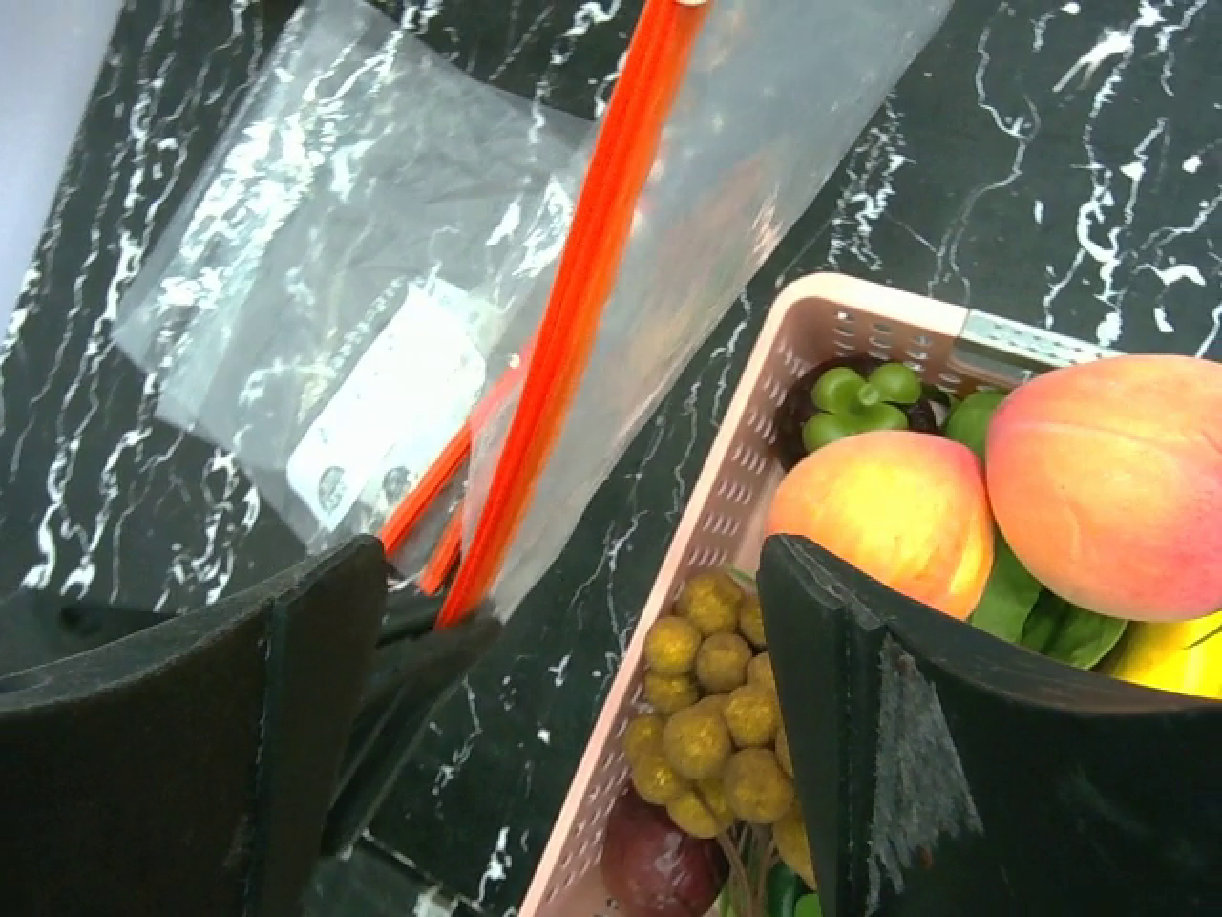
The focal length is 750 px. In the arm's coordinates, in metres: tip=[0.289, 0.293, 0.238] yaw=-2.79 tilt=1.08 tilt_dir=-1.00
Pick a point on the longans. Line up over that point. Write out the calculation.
Longans: pixel (716, 709)
Where the gripper would land: (734, 565)
Error right in the picture ≈ 0.004 m
Error up in the picture ≈ -0.047 m
Picture right, in the arm's axes = (cos(yaw), sin(yaw)) = (cos(-2.79), sin(-2.79)) = (-0.939, -0.344)
Picture up, in the arm's axes = (-sin(yaw), cos(yaw)) = (0.344, -0.939)
Move = error right * picture right + error up * picture up = 0.004 * (-0.939, -0.344) + (-0.047) * (0.344, -0.939) = (-0.020, 0.043) m
Goal = tip + move = (0.289, 0.293) + (-0.020, 0.043) = (0.269, 0.336) m
Distance to move = sqrt((-0.020)^2 + 0.043^2) = 0.047 m
Lined up already (within 0.02 m)? 0.047 >= 0.02, so no
